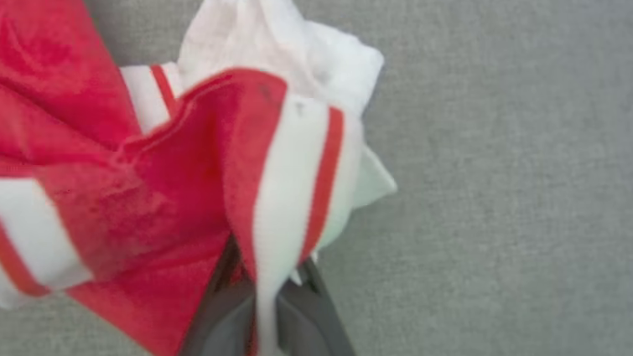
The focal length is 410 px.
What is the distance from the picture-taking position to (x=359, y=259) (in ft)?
0.46

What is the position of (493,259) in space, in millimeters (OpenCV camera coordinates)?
(60, 28, 148)

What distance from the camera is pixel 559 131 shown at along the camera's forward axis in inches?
6.35

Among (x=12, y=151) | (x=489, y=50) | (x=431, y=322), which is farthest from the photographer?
(x=489, y=50)

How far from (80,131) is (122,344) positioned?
0.07 m

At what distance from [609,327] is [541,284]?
1.20 inches

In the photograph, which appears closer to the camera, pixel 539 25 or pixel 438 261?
pixel 438 261

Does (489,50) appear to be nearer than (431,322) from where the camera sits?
No

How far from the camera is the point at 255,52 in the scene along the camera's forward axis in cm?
12.5

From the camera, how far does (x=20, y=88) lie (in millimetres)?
118

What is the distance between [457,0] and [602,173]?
0.08m

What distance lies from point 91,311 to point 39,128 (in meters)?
0.06

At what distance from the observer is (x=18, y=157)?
0.11m

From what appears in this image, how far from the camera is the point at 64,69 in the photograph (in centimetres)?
12.0

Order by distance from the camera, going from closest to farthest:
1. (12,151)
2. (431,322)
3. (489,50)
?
(12,151) < (431,322) < (489,50)

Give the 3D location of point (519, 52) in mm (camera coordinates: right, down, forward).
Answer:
(74, -46, 164)

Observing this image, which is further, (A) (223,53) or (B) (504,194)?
(B) (504,194)

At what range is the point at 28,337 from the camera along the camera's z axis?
118 mm

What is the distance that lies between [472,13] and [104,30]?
0.13m

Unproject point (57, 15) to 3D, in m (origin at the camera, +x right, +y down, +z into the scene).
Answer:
(-0.082, -0.052, 0.123)

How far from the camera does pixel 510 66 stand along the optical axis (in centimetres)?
16.2

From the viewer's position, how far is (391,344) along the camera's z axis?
13.6 cm
